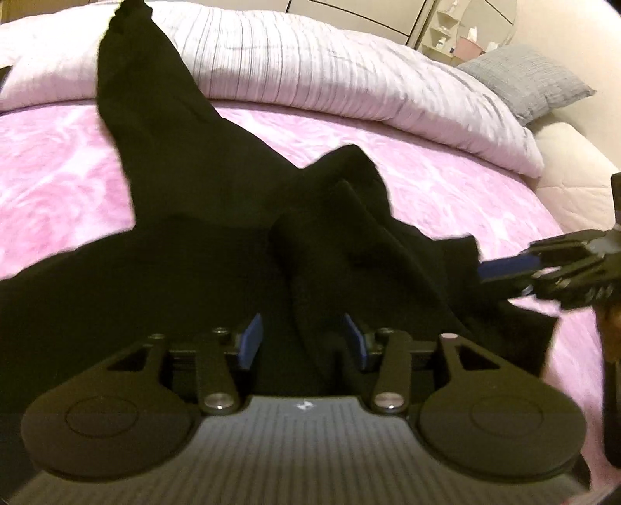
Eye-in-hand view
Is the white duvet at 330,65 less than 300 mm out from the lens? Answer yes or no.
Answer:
no
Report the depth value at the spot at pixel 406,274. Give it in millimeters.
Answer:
207 mm
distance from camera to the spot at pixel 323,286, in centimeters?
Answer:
19.7 cm
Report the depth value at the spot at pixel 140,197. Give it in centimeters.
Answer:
21.9 cm
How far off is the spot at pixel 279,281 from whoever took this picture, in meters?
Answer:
0.202 m
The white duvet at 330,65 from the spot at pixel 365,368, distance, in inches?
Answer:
18.0 in
